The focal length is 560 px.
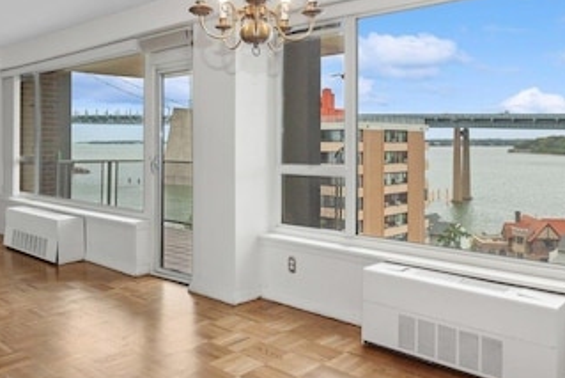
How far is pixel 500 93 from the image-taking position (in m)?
3.54

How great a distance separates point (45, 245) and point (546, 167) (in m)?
4.66

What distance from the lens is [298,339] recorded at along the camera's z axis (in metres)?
3.72

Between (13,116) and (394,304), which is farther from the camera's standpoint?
(13,116)

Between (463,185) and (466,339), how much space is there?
3.16 feet

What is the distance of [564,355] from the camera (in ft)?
10.2

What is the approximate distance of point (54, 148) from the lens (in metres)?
6.66

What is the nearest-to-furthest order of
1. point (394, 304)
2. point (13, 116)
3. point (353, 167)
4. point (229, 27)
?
point (229, 27), point (394, 304), point (353, 167), point (13, 116)

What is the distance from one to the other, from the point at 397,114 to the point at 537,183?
3.16 feet

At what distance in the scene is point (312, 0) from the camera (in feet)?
6.88

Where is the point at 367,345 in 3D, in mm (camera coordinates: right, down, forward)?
(502, 951, 3675)

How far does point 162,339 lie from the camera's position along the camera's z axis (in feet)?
11.8

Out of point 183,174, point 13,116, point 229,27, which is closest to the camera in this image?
point 229,27

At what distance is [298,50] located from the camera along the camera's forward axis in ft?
14.6

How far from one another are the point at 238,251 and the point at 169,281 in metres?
1.03

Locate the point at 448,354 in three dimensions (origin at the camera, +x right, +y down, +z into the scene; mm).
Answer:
(887, 886, 3316)

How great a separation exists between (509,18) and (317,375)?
2337 millimetres

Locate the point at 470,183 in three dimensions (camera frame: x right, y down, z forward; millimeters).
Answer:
(1149, -49, 3694)

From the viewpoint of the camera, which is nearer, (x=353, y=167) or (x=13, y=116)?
(x=353, y=167)

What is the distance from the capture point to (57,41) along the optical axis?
5954mm

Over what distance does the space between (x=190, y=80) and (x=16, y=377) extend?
287cm

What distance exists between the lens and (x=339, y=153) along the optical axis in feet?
14.0

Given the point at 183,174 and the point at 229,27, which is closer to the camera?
the point at 229,27
